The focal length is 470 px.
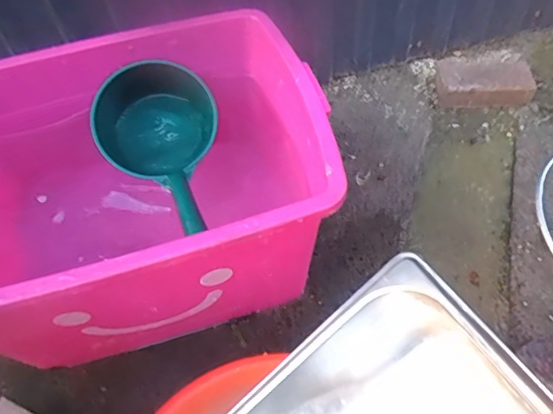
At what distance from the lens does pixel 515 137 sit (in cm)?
105.0

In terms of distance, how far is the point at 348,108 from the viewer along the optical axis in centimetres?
113.5

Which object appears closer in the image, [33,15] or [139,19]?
[33,15]

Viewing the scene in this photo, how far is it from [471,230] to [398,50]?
0.512 meters

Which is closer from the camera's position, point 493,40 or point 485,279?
point 485,279

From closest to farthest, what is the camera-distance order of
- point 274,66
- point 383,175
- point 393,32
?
point 274,66, point 383,175, point 393,32

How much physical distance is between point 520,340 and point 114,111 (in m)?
0.773

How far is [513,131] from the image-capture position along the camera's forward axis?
106.3 centimetres

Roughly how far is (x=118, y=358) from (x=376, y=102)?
0.795 metres

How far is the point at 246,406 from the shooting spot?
0.429 meters

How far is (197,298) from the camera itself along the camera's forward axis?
0.686 m

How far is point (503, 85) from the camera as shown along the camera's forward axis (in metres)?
1.045

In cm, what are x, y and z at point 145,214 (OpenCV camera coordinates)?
(-19.3, 1.2, 70.2)

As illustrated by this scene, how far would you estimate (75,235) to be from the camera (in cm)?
67.7

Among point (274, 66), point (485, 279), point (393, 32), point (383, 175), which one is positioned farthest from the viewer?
point (393, 32)

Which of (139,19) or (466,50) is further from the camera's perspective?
(466,50)

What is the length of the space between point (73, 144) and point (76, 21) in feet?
0.890

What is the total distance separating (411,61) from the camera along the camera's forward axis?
46.84 inches

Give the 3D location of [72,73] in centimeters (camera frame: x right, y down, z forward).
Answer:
(-33.0, -21.7, 76.6)

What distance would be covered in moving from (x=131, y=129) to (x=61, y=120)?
0.129 meters

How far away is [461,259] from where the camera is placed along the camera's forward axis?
0.863m

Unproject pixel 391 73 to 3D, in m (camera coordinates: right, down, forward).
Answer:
(0.288, -0.336, 1.193)

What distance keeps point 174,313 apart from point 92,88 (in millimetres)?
402
